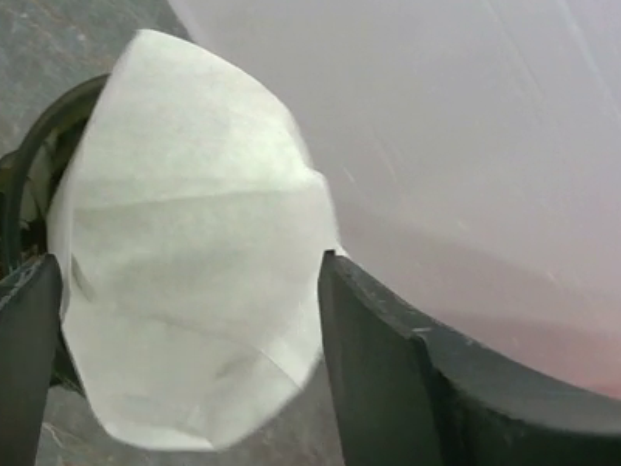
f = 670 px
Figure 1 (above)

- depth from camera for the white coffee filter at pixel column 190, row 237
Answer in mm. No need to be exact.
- 167 mm
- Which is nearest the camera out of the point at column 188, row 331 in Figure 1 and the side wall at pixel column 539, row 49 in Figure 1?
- The point at column 188, row 331 in Figure 1
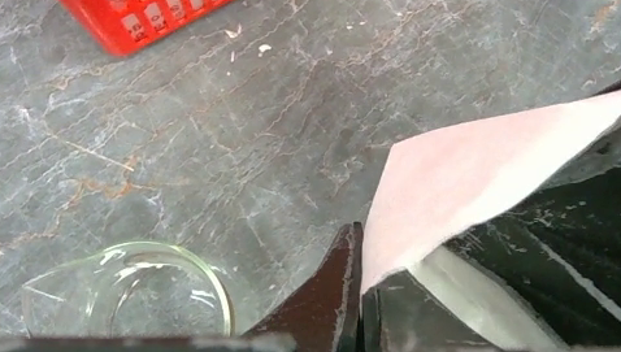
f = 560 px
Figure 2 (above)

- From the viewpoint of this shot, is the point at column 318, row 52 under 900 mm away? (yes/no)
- Yes
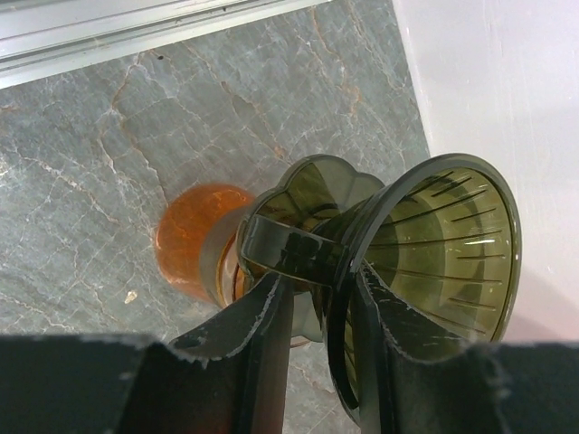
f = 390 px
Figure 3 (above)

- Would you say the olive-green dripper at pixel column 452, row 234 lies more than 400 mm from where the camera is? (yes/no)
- No
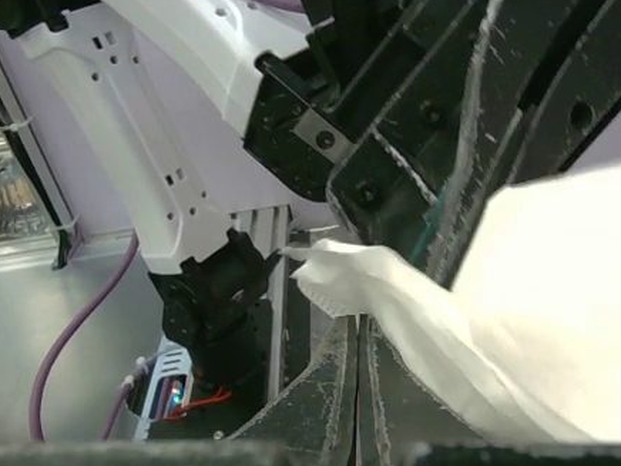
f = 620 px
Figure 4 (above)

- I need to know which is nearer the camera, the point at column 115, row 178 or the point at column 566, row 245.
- The point at column 566, row 245
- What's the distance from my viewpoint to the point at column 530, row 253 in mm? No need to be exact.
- 107 mm
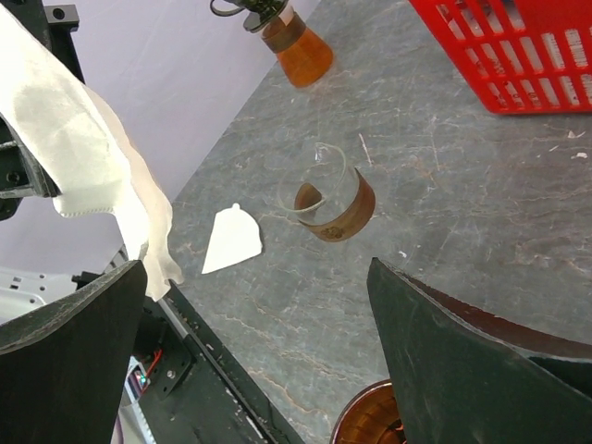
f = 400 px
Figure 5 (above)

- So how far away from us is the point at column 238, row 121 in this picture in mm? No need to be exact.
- 794 mm
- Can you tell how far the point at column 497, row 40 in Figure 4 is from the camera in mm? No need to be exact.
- 153 mm
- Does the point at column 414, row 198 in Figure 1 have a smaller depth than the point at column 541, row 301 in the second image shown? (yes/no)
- No
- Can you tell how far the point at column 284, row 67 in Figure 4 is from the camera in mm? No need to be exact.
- 304 mm
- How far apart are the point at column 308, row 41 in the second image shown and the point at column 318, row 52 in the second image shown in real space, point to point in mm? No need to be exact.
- 10 mm
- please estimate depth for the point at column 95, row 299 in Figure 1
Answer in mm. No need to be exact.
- 160 mm
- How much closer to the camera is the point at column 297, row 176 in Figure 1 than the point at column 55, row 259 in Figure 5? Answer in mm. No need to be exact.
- 557 mm
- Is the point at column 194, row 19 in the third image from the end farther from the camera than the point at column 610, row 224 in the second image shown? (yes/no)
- Yes
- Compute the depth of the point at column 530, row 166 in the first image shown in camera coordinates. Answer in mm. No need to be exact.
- 439 mm
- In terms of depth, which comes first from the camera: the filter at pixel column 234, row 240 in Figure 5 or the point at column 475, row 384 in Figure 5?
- The point at column 475, row 384 in Figure 5
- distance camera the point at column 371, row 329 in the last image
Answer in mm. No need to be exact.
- 395 mm
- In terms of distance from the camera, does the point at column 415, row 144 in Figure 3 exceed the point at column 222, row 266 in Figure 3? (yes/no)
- Yes
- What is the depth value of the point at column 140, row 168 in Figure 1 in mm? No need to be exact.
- 163 mm
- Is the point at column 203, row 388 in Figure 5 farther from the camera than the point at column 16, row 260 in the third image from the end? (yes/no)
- Yes
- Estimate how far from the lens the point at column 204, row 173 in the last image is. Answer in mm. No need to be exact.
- 763 mm
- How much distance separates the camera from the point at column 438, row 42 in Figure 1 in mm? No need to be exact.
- 413 mm
